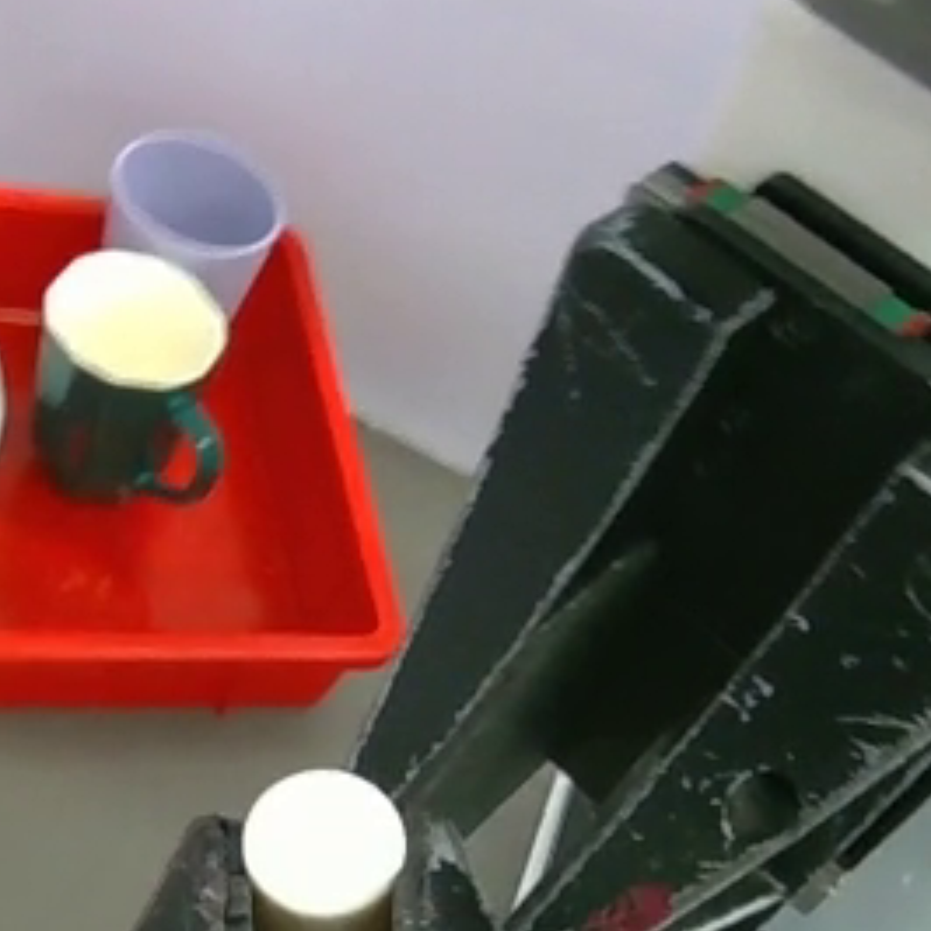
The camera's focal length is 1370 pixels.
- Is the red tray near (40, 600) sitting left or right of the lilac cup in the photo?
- Left
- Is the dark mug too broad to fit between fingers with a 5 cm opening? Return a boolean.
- True
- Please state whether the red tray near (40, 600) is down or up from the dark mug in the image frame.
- Down
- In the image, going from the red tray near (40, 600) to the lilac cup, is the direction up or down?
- Up
